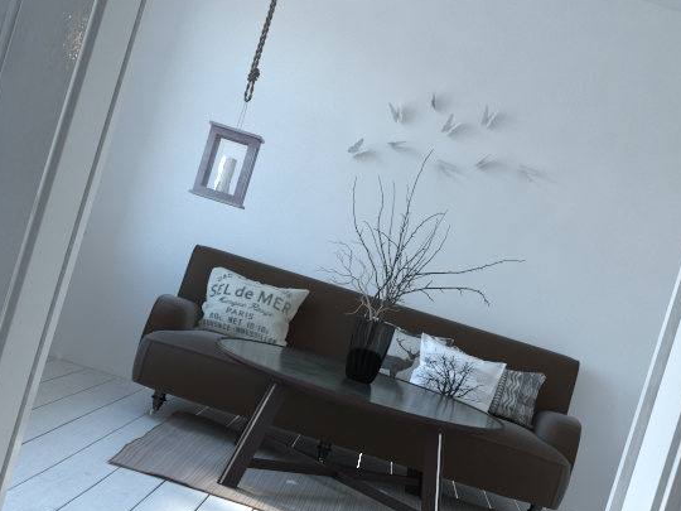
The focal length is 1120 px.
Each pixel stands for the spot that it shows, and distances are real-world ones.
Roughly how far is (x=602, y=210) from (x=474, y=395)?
1345 millimetres

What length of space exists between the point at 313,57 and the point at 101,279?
1684 mm

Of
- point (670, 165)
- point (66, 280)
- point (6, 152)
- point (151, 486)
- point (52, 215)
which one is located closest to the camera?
point (6, 152)

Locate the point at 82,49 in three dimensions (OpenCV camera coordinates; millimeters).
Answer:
(-481, -384, 2134)

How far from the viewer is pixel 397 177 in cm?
614

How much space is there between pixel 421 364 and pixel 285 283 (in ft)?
2.86

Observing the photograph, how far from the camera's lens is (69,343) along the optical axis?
622 centimetres

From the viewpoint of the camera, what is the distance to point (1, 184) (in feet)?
6.89

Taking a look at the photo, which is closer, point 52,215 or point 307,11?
point 52,215

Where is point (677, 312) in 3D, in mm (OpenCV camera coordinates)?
(729, 122, 2382)

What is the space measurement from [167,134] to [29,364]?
156 inches

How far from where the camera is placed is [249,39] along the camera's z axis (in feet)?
20.3

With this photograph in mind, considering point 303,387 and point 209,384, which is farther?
point 209,384

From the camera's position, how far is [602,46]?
609cm

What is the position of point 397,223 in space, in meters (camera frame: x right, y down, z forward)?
(0.32, -0.17, 6.14)

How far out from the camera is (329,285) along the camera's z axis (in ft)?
19.5

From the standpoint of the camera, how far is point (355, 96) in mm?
6162

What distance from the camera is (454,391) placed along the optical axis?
5504 millimetres

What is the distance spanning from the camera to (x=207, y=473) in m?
4.49

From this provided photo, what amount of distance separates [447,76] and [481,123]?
1.06 ft

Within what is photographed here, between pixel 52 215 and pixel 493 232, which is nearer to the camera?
pixel 52 215

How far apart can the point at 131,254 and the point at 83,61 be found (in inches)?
161

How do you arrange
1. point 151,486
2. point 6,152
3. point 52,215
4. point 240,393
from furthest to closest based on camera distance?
point 240,393
point 151,486
point 52,215
point 6,152
